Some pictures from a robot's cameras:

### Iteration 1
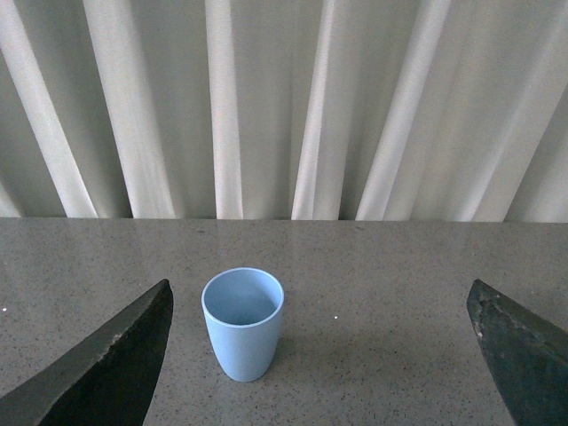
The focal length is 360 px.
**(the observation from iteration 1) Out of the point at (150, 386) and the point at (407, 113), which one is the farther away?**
The point at (407, 113) is further.


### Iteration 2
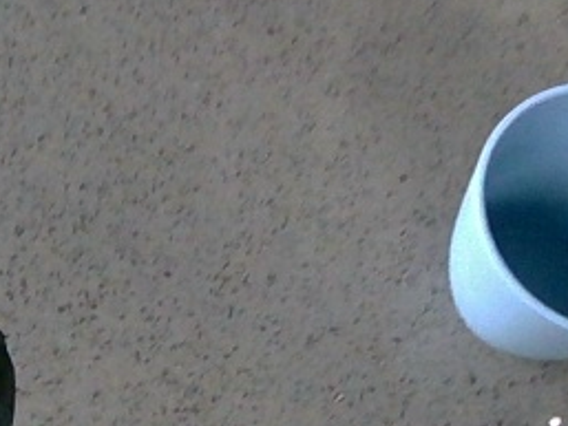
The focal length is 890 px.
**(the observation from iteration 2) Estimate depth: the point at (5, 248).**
Maybe 34.7 cm.

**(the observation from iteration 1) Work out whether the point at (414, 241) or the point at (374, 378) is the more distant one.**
My answer is the point at (414, 241).

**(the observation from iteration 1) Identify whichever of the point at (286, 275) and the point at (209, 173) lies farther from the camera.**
The point at (209, 173) is further away.

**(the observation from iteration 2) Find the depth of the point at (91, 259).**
That's 34.6 cm.

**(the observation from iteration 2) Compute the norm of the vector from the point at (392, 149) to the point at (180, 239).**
Roughly 9.4 cm.

